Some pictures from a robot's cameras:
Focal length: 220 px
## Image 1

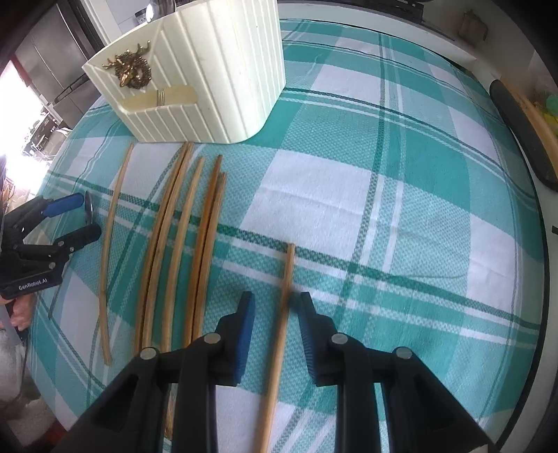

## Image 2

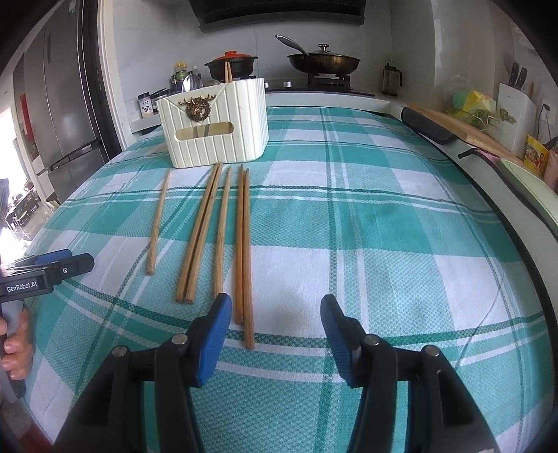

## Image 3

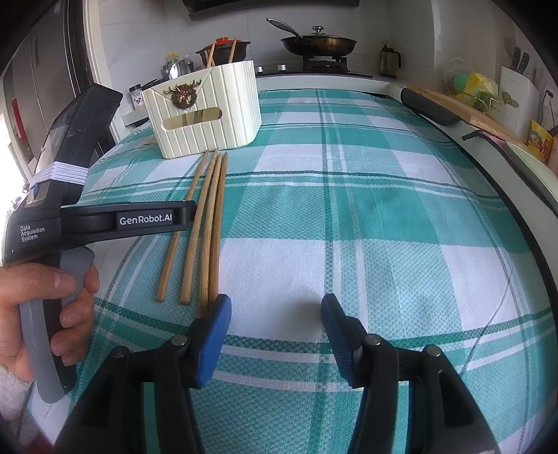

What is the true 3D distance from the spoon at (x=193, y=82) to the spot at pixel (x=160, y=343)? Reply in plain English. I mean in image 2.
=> Straight-line distance, the spoon at (x=193, y=82) to the spot at pixel (x=160, y=343): 42.0 cm.
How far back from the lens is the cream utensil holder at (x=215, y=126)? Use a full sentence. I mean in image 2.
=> Along the camera's viewing axis, the cream utensil holder at (x=215, y=126) is 26.8 cm out.
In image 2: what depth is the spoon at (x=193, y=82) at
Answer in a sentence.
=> The distance between the camera and the spoon at (x=193, y=82) comes out to 30.1 cm.
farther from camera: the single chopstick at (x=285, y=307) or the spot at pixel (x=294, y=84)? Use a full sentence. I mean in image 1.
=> Comparing the single chopstick at (x=285, y=307) with the spot at pixel (x=294, y=84), the object at greater depth is the spot at pixel (x=294, y=84).
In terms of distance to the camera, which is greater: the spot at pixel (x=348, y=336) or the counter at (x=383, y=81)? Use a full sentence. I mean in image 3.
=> From the camera's viewpoint, the farther of the spot at pixel (x=348, y=336) and the counter at (x=383, y=81) is the counter at (x=383, y=81).
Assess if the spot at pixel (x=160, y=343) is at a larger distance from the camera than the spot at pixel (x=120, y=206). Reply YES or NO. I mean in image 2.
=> NO
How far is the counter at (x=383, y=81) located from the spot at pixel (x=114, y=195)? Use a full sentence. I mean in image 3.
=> As the crow flies, the counter at (x=383, y=81) to the spot at pixel (x=114, y=195) is 77.8 cm.
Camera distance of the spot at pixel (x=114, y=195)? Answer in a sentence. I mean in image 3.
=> The distance between the camera and the spot at pixel (x=114, y=195) comes out to 25.3 cm.
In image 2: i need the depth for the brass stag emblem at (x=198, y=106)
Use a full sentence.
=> Relative to the camera, the brass stag emblem at (x=198, y=106) sits at a depth of 24.2 cm.
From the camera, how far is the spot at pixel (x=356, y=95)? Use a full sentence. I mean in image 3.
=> The spot at pixel (x=356, y=95) has a depth from the camera of 49.5 cm.
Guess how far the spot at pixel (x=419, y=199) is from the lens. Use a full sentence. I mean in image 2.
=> The estimated depth of the spot at pixel (x=419, y=199) from the camera is 21.6 cm.
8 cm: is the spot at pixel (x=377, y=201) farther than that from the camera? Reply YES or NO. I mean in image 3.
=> YES
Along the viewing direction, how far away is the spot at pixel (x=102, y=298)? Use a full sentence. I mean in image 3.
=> Measured from the camera, the spot at pixel (x=102, y=298) is 13.6 cm away.
